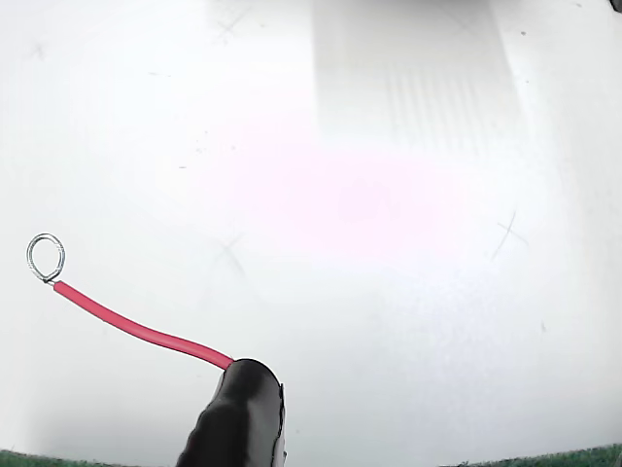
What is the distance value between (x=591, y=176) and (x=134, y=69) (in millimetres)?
212

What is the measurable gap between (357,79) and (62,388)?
0.18 m

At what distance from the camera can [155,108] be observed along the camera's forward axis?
0.926ft

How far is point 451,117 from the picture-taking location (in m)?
0.28

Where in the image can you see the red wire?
(146, 331)

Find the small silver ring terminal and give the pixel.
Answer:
(46,257)

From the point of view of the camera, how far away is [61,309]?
244mm

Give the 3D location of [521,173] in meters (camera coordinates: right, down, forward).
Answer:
(0.080, -0.026, 0.268)

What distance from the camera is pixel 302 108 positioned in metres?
0.28

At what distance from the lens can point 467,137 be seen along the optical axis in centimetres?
27.5

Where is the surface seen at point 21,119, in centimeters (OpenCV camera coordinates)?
(-14.6, -5.5, 28.2)

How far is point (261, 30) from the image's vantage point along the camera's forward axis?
299 millimetres

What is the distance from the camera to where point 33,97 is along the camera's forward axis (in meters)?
0.29

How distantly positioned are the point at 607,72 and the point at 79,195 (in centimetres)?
25.1

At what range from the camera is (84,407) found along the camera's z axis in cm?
23.0

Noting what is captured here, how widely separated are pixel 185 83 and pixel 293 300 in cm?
11.3
